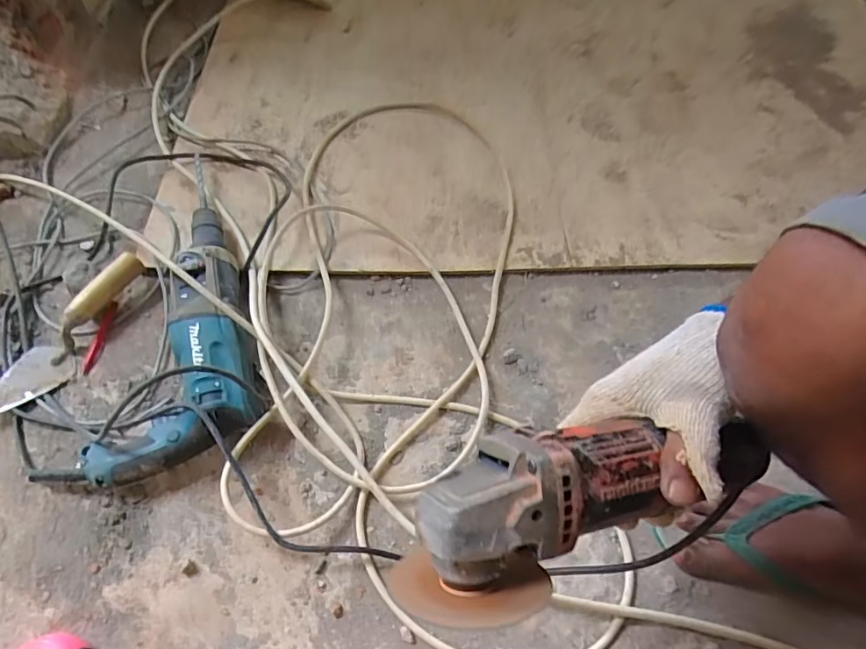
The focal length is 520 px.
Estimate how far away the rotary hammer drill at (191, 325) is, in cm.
68.3
